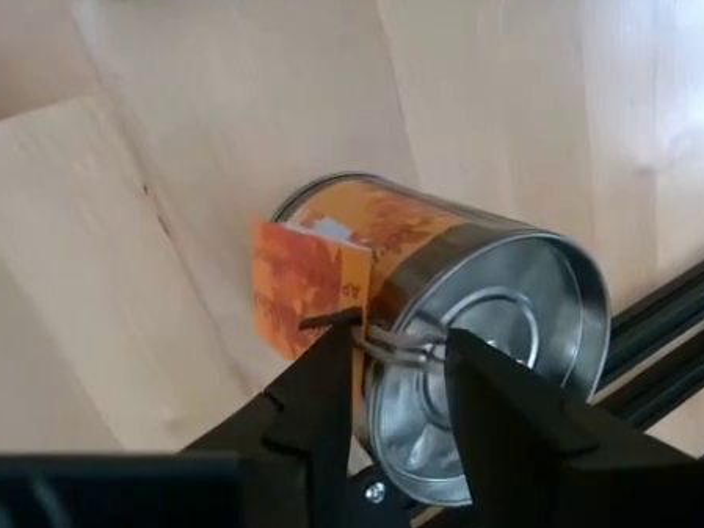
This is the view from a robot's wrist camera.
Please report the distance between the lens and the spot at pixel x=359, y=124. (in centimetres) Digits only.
18.4
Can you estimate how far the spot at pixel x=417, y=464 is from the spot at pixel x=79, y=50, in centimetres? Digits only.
14.2
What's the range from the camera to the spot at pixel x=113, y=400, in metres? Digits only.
0.174
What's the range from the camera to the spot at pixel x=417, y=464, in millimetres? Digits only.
121
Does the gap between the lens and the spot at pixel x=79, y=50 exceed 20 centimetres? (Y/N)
N.
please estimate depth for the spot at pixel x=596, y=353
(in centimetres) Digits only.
13.7
